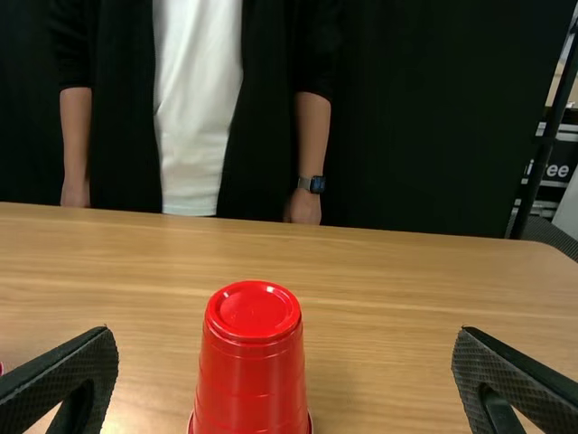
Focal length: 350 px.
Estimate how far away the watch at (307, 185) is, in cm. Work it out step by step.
Real size ≈ 5.5 cm
Opposite edges: (298, 185), (325, 185)
Apparent size = 325 − 298 = 27 px
Depth = focal length × real size / apparent size = 350 × 5.5 / 27 = 71.3 cm
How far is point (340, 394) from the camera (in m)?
0.307
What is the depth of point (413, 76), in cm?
75.6
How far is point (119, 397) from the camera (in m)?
0.289
